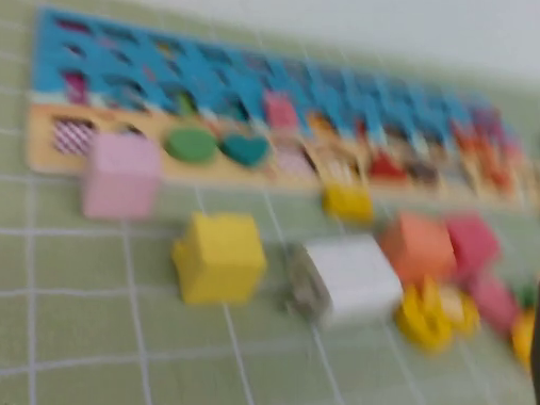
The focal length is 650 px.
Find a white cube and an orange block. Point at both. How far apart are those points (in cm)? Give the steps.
White cube: at (344, 279), depth ≈ 36.4 cm
Orange block: at (415, 244), depth ≈ 40.4 cm
Offset across the image ≈ 4.7 cm
Depth offset = 40.4 − 36.4 = 4.0 cm
Straight-line distance = √(offset across the image² + depth offset²) = √(4.7² + 4.0²) = 6.2 cm
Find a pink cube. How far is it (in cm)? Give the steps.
Location: (121, 180)
Edges: (122, 134), (122, 219)
Size in the image = 219 − 134 = 85 px
Real size ≈ 4.8 cm
Distance from the camera = focal length × real size ÷ size in the image = 650 × 4.8 ÷ 85 = 36.7 cm
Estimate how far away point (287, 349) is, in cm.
34.9
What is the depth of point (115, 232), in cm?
36.3
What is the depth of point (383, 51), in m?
0.73
